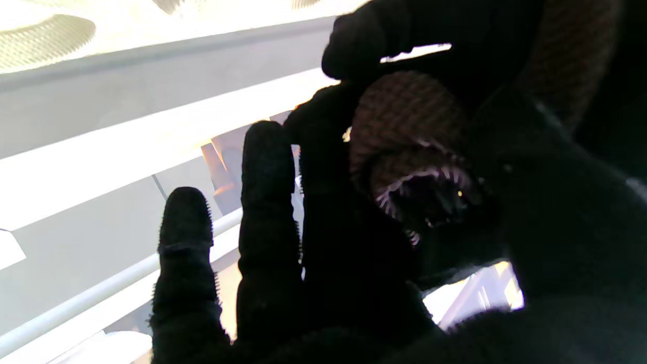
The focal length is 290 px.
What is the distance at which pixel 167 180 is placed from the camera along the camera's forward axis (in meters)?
0.359

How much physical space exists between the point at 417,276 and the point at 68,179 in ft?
1.221

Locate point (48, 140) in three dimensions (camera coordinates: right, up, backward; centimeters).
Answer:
(-29.6, 4.4, -30.5)

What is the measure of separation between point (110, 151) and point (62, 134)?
0.154 feet

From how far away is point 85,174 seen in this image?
31.6 centimetres

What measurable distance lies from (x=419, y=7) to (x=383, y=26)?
1.5 cm

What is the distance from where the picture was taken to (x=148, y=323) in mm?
325

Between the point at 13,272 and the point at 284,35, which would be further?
the point at 284,35

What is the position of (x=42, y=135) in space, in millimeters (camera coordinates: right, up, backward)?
(-302, 50, -303)

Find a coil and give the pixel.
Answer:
(408, 118)

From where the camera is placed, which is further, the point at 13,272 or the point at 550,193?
the point at 13,272

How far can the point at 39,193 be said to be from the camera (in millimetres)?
295

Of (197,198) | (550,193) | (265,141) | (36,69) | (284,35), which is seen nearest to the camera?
(550,193)

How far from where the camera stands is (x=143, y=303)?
0.325 meters

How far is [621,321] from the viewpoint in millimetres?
40

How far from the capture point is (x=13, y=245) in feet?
0.913

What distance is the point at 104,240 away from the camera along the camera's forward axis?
316mm

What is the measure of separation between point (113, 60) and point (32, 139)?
0.124 m
